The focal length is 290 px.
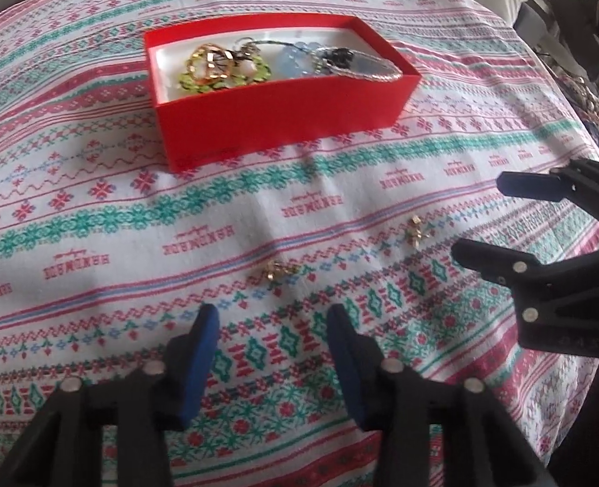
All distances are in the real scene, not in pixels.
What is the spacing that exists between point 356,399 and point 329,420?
0.058 metres

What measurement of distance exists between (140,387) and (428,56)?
0.416m

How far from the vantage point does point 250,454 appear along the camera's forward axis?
10.3cm

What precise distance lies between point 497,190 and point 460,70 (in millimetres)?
212

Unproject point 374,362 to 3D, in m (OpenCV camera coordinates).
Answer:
(0.025, 0.038, 0.085)

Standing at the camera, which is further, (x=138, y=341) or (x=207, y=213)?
(x=207, y=213)

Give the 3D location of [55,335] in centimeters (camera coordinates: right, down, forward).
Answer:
(-12.7, 5.0, 10.6)

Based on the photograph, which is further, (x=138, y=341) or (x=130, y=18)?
(x=130, y=18)

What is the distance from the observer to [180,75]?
148 millimetres

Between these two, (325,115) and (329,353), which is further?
(325,115)

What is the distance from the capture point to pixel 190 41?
0.525 feet

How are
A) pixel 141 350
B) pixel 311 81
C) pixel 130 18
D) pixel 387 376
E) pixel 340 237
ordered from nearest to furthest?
pixel 387 376 < pixel 141 350 < pixel 311 81 < pixel 340 237 < pixel 130 18

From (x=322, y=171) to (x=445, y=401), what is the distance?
15.1cm

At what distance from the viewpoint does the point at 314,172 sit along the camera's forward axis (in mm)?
183

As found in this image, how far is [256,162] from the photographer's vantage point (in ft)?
0.584

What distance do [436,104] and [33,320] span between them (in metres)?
0.370

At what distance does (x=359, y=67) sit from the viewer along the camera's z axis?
0.602 feet

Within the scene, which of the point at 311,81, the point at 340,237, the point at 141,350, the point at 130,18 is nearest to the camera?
the point at 141,350

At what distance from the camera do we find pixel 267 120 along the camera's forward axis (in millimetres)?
159

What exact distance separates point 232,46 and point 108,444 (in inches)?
9.98

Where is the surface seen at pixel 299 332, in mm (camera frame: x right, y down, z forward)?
(1, 45, 141)

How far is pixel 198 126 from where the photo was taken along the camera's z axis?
0.459 feet

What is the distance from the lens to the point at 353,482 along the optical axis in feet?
0.343
